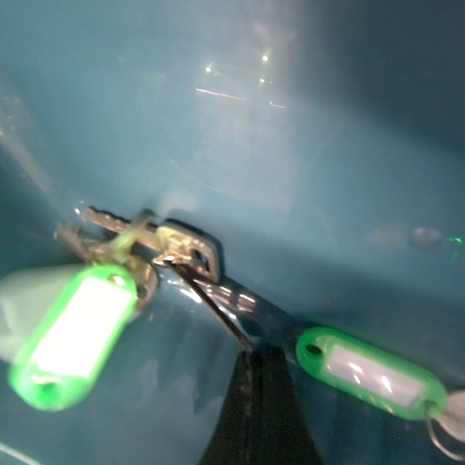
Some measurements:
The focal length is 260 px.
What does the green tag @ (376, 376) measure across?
2.0cm.
